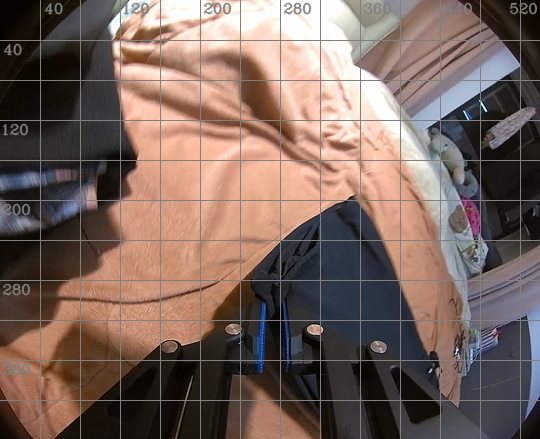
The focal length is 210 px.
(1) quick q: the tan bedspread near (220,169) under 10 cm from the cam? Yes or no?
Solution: no
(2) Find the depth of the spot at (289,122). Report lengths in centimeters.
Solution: about 23.9 cm
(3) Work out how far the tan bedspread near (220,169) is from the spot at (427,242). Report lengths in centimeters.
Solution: about 56.7 cm
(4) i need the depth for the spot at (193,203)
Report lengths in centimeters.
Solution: about 16.6 cm
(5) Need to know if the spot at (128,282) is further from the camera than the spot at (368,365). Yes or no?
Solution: yes
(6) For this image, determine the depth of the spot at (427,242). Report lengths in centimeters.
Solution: about 46.7 cm
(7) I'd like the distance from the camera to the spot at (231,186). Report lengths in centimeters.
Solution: about 19.5 cm
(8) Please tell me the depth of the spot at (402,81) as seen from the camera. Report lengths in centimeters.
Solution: about 78.3 cm
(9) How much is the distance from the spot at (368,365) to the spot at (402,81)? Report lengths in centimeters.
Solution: about 139.3 cm
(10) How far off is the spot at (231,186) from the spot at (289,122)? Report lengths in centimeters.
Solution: about 12.4 cm
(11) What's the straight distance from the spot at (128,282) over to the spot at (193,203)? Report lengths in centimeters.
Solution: about 8.3 cm
